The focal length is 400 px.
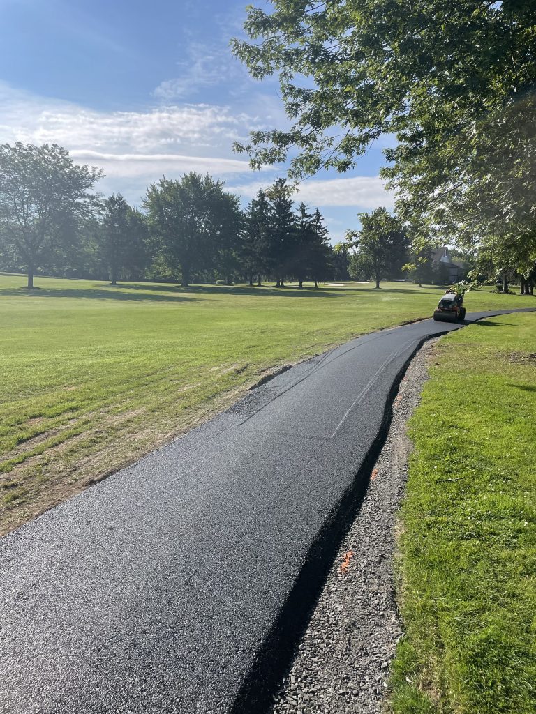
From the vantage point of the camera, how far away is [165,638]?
9.55ft

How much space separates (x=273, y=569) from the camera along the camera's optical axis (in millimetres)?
3668

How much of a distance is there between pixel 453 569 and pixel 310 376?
24.5 feet

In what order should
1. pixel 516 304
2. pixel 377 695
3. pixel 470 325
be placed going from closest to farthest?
1. pixel 377 695
2. pixel 470 325
3. pixel 516 304

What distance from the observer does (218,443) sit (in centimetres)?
657

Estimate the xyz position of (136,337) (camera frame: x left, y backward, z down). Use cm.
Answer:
(599, -1803, -91)

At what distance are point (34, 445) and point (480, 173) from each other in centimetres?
1034

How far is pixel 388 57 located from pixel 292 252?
6508 cm

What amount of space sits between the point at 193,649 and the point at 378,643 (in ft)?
4.46

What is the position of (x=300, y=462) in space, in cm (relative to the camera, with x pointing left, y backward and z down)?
(-48, -587, 157)

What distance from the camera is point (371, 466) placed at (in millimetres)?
5855

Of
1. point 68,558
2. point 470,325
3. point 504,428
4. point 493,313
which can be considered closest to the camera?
point 68,558

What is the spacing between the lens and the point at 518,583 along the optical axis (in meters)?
3.42

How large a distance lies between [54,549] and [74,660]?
143 cm

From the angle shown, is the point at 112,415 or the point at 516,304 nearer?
the point at 112,415

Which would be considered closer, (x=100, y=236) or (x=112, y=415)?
(x=112, y=415)

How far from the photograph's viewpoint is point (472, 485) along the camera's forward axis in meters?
5.14

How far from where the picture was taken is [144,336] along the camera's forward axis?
59.8 feet

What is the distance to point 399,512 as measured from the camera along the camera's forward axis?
4664 mm

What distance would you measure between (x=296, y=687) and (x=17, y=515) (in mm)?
3617

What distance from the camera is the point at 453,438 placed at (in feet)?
21.7

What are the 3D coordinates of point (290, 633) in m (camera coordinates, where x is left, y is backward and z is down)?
(-0.17, -3.01, 2.10)

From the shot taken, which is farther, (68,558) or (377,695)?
(68,558)
